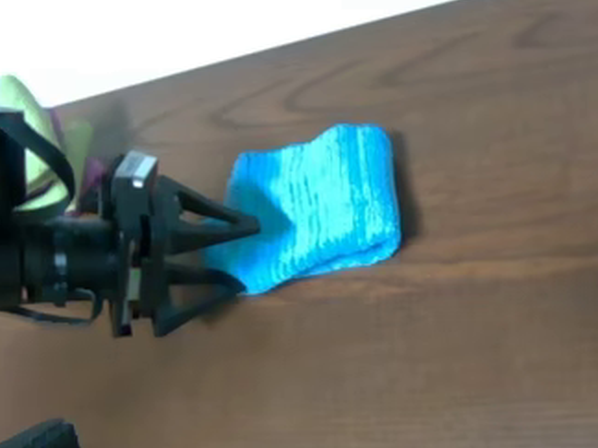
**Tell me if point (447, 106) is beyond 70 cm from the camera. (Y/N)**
N

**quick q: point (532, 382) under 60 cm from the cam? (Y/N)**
Y

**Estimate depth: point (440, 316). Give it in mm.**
Depth: 407 mm.

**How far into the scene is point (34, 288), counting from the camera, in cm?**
Roughly 39.3 cm from the viewpoint.

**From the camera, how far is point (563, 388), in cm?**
Close to 34.1 cm.

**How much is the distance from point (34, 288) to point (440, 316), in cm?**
The distance is about 26.5 cm.

